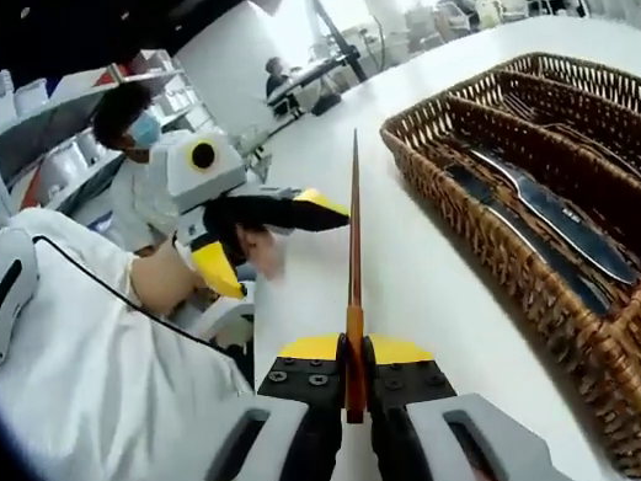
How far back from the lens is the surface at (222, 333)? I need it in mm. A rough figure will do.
437 mm.
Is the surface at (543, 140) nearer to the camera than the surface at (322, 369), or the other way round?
The surface at (322, 369).
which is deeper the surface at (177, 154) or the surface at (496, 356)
The surface at (177, 154).
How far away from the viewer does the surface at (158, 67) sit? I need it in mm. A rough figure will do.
2236 mm.
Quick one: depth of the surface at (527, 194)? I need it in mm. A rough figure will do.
135 mm.
